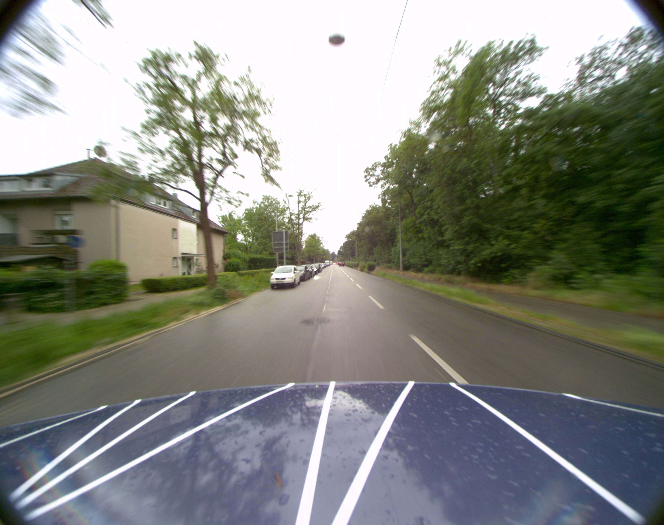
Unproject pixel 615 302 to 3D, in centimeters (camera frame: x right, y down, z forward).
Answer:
(1011, 134, 835)

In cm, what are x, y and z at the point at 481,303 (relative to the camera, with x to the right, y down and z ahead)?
(570, 147, 896)

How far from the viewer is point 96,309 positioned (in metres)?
8.79

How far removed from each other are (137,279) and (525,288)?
25.5 meters

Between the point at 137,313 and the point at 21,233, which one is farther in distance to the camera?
the point at 21,233

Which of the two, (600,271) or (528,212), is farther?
(528,212)

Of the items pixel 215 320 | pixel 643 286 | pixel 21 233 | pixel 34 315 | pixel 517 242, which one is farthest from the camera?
pixel 21 233

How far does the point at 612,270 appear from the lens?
39.4 ft

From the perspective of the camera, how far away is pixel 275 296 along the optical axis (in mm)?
12538

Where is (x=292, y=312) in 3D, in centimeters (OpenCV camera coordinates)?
(-140, 164, 804)

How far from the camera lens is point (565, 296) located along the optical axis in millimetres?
9573

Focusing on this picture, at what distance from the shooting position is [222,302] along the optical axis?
971cm

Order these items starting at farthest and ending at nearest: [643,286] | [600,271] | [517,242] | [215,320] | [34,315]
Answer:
[517,242] → [600,271] → [643,286] → [34,315] → [215,320]

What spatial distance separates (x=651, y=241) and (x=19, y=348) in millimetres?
20874

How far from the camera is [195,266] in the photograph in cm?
2168

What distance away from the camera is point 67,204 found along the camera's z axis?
15797 millimetres

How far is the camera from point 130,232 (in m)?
16.8

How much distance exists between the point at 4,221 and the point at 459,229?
32.4m

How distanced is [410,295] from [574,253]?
29.3ft

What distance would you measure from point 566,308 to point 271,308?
35.5 feet

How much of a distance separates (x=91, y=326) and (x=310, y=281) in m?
15.5

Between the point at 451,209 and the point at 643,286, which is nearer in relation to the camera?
the point at 643,286

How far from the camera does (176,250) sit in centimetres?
2148
